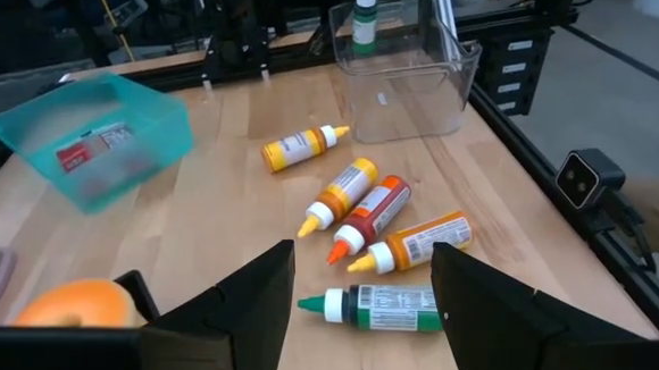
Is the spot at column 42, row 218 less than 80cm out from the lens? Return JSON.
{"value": true}
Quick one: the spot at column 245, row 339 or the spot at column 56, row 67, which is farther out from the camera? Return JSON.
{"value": "spot at column 56, row 67"}
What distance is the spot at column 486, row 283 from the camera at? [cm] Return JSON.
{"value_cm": 7.7}
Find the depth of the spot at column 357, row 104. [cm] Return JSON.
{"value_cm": 45.3}
